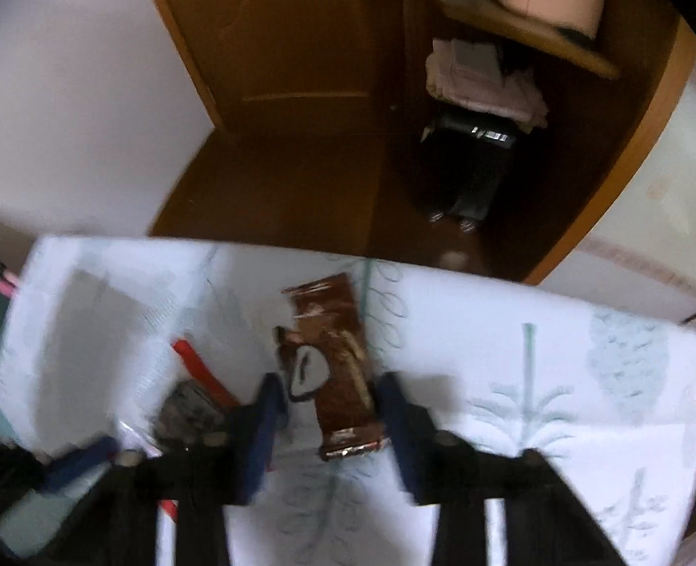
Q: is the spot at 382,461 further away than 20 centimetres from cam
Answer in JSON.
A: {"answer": false}
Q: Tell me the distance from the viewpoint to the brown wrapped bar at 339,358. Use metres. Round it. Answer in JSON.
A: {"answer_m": 0.13}
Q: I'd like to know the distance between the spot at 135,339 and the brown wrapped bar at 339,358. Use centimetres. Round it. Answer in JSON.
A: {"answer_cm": 13}
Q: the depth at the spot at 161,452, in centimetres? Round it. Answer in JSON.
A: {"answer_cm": 12}
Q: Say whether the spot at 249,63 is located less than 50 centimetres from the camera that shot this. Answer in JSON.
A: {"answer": false}
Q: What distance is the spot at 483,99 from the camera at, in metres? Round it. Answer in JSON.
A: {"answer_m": 0.53}
